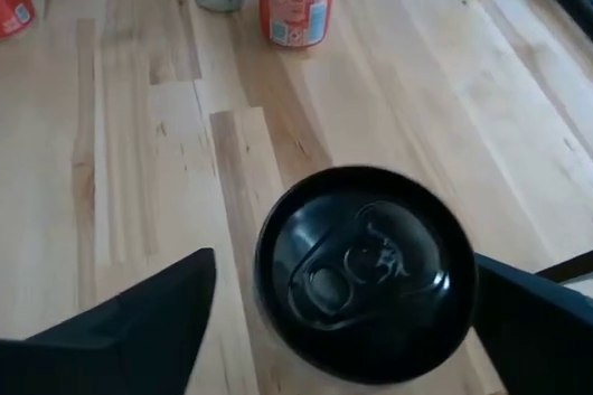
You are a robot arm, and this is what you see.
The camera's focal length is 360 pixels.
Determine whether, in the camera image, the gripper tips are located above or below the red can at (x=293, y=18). below
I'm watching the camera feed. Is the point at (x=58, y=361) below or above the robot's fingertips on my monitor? below
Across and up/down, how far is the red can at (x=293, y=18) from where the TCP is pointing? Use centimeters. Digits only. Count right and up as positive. [-2.6, 9.4]
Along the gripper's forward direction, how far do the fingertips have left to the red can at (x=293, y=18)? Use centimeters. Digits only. 24.6
